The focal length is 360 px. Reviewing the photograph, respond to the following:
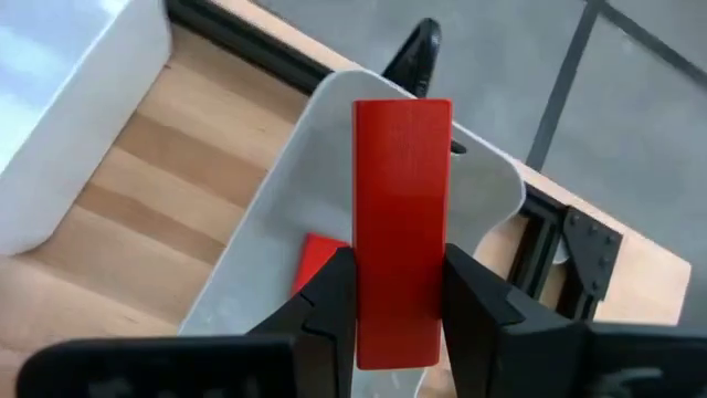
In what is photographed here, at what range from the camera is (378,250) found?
0.297ft

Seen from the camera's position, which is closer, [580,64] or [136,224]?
[136,224]

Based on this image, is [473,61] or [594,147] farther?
[594,147]

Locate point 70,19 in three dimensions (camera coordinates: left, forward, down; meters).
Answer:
(0.191, 0.233, -0.119)

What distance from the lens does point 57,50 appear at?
0.753 feet

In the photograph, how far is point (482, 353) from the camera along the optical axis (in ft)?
0.213

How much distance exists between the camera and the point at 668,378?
0.036 m

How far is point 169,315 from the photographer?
23.5 cm

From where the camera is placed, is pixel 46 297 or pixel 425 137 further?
pixel 46 297

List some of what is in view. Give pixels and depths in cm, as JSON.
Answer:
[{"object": "white bin", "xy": [276, 231], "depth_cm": 25.7}, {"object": "solid red block", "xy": [402, 226], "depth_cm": 9.0}]

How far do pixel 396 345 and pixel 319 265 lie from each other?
156 millimetres

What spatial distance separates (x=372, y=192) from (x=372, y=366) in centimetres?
4.8

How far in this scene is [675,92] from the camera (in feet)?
5.165

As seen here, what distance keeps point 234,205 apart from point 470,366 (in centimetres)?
21.5

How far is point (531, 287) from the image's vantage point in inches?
11.26

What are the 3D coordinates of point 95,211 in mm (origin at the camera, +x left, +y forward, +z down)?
(172, 230, 8)

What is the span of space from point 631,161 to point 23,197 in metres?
1.825

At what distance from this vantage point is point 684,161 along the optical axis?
1536 mm
